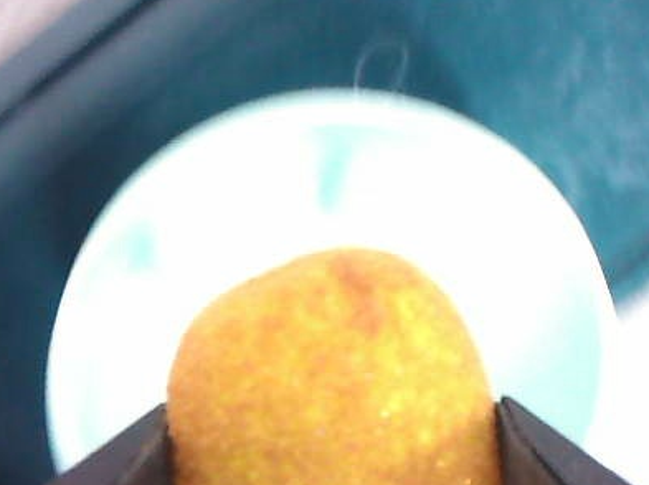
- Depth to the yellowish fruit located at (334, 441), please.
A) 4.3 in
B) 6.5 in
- A)
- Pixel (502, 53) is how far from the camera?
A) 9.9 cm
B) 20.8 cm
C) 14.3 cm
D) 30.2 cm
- B)
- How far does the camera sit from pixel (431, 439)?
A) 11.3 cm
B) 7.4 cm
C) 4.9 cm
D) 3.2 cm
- A)
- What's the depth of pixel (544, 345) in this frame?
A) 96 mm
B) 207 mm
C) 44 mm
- B)
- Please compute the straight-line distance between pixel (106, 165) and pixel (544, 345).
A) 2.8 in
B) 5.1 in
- B)
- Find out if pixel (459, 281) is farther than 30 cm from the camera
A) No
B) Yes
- A)
